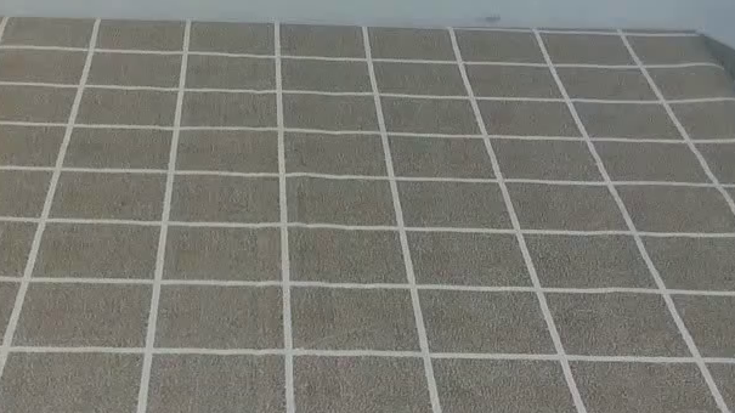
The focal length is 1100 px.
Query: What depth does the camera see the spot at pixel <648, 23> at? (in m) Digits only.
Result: 0.629
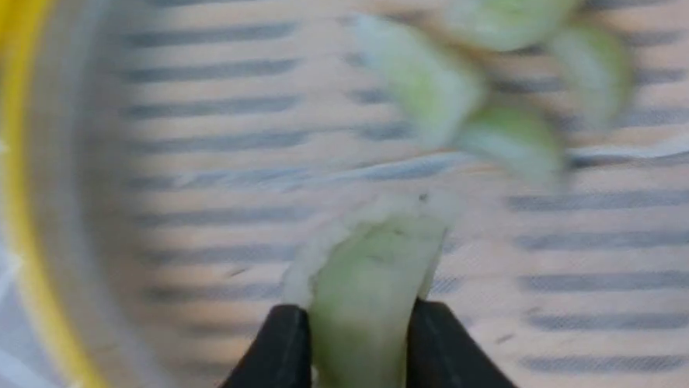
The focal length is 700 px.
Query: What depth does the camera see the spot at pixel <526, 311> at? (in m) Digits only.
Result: 0.247
